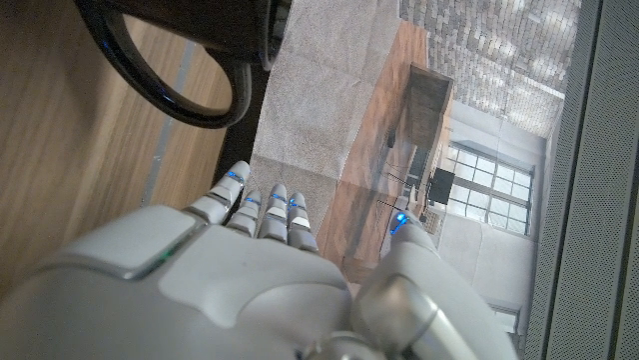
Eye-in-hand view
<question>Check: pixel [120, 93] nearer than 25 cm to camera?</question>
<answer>yes</answer>
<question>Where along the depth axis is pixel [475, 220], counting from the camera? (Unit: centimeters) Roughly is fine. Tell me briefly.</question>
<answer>The camera is separated from pixel [475, 220] by 56 cm.</answer>
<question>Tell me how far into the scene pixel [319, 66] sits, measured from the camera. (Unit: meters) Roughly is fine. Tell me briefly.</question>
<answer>The distance between the lens and pixel [319, 66] is 0.49 m.</answer>
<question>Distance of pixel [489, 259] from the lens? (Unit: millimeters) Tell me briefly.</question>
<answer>From the lens, pixel [489, 259] is about 570 mm away.</answer>
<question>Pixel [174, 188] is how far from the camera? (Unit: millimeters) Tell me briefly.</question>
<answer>Pixel [174, 188] lies at roughly 300 mm from the camera.</answer>
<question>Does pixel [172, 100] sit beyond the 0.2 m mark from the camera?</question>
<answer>no</answer>
